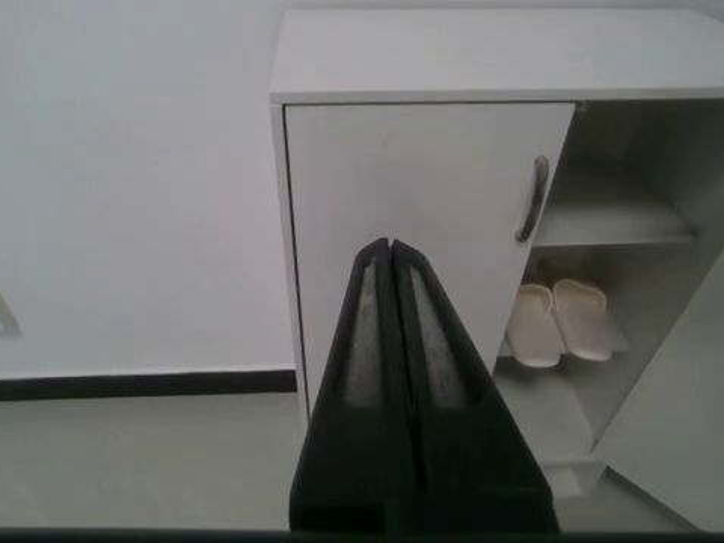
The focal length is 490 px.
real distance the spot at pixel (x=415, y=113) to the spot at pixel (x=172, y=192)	44.3cm
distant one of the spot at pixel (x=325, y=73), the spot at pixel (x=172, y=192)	The spot at pixel (x=172, y=192)
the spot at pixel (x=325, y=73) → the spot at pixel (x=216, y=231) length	41.8cm
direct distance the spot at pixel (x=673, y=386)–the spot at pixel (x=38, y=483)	102.3cm
